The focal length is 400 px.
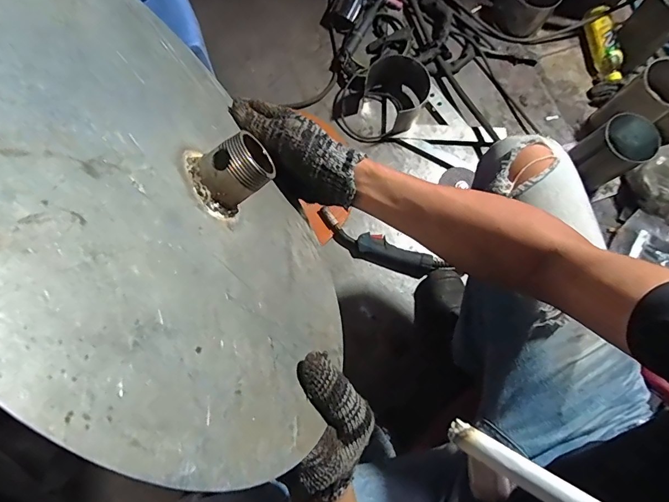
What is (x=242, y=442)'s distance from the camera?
21.4cm

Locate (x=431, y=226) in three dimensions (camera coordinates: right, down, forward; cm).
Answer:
(10.8, -2.7, 44.5)

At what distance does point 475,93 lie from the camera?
3.446ft

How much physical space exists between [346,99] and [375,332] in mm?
605

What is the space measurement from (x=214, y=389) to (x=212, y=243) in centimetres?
9.8

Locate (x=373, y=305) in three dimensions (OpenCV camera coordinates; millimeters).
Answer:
(91, 127, 930)

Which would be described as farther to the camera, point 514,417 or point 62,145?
point 514,417

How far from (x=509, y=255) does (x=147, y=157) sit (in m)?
0.35

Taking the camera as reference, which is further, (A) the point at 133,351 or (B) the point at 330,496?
(B) the point at 330,496

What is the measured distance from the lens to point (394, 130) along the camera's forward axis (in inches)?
39.48

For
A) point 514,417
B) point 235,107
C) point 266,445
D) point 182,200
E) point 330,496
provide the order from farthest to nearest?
point 514,417 → point 235,107 → point 330,496 → point 182,200 → point 266,445

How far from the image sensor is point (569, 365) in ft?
1.60

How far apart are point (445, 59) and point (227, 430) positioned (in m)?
1.07

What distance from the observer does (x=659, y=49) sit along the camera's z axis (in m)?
0.99

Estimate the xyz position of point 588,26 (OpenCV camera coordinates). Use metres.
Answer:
(0.669, -0.591, 1.044)

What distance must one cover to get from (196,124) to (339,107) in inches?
29.40

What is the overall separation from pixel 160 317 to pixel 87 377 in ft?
0.16

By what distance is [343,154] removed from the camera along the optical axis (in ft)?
1.44

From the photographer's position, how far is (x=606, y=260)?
0.37 metres

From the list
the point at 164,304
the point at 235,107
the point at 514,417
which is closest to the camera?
the point at 164,304

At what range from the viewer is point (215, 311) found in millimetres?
239

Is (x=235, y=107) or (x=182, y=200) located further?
(x=235, y=107)

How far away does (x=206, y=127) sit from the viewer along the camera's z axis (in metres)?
0.34
